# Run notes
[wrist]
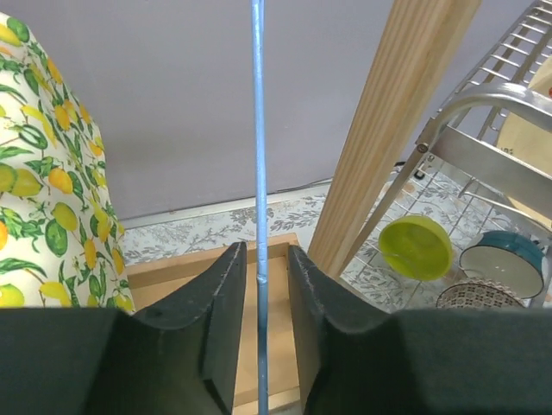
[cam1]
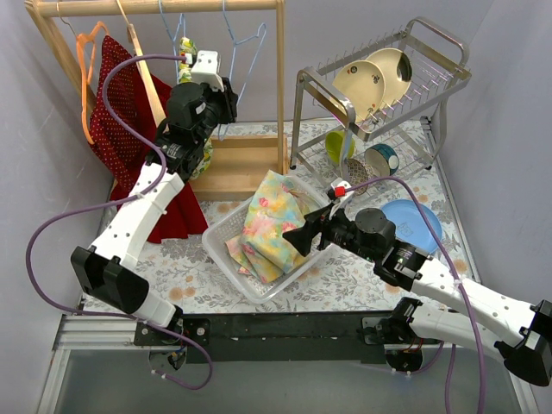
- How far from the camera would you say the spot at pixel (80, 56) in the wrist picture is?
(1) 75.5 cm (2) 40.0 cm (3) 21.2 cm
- 2
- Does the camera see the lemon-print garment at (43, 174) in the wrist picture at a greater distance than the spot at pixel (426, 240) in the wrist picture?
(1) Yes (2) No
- 2
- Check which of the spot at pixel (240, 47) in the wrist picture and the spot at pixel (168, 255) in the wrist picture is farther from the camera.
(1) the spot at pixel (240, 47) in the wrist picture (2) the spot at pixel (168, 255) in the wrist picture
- 2
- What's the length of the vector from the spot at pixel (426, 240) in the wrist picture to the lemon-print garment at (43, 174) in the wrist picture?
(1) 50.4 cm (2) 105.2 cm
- 1
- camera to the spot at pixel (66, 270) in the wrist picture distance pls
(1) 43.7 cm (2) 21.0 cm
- 2
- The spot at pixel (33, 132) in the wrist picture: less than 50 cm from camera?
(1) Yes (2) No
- 1
